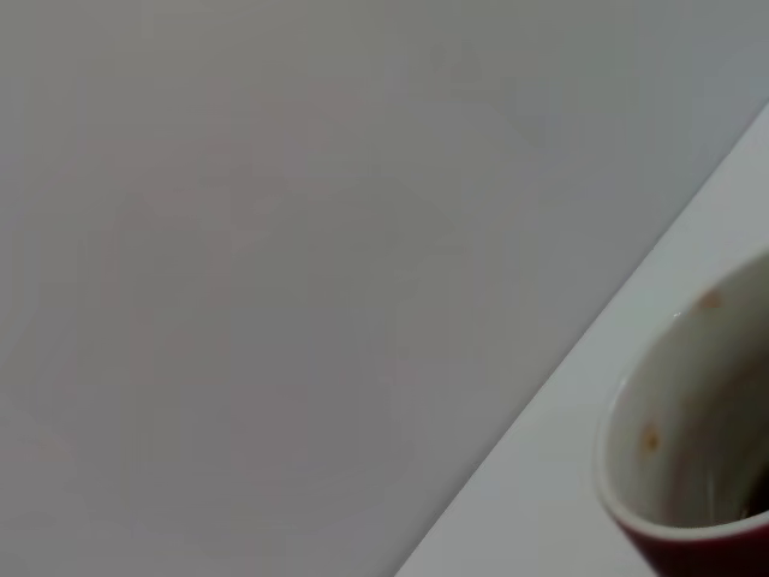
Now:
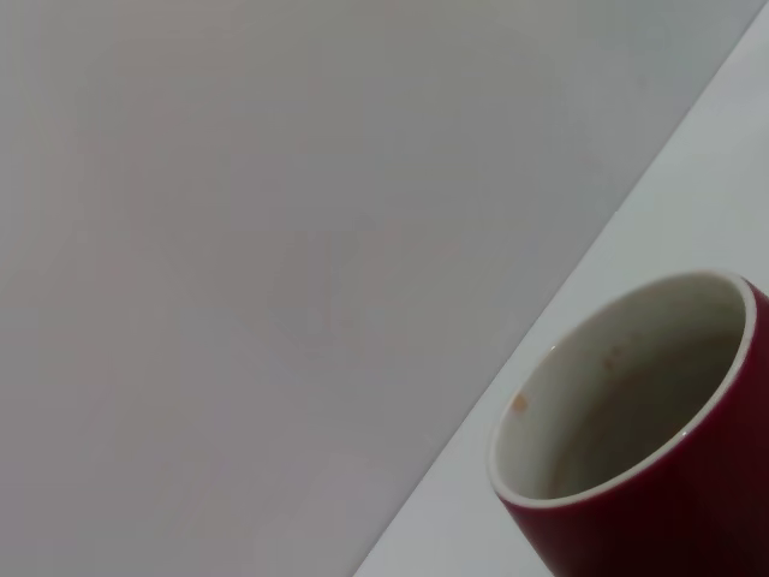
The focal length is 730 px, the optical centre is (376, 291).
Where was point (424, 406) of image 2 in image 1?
[629, 197]
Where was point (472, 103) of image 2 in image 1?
out of view
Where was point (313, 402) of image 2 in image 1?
[517, 190]
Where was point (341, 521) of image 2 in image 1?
[544, 307]
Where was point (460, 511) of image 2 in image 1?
[674, 292]
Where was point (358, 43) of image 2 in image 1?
out of view
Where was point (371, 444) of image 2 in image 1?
[574, 234]
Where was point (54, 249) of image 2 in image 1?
[275, 31]
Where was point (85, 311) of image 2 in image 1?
[306, 94]
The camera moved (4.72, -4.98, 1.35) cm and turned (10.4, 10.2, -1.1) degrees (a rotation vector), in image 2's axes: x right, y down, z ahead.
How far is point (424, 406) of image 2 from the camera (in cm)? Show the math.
In image 1: (629, 197)
Lens distortion: small
With the camera's turn undone = (629, 197) rotated by (-10.4, -10.2, 1.1) degrees = (490, 335)
Shift in y = 335 - 406 = -71 px
Pixels from centre = 335 - 291 = 44 px
Depth = (focal length * move down - pixels from centre * move ahead) / shift = (730 * (-4.98) - 44 * 1.35) / (-71) = (-3635.4 - 59.4) / (-71) = -3694.8 / (-71) = 52.0 cm
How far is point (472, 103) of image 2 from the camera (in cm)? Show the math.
In image 1: out of view, so can't triangulate
Depth ~ 53.8 cm
